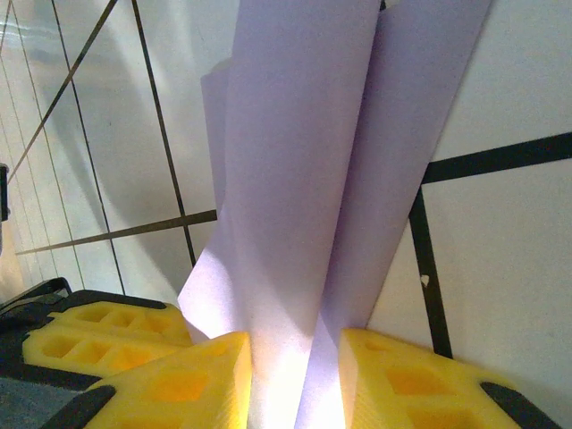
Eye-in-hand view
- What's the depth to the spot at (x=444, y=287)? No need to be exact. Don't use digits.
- seventy-two millimetres
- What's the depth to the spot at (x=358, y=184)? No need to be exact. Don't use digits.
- seventy-eight millimetres
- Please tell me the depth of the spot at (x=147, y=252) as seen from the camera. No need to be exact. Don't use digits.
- one hundred eighty millimetres
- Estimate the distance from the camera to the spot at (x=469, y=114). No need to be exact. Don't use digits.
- sixty-three millimetres
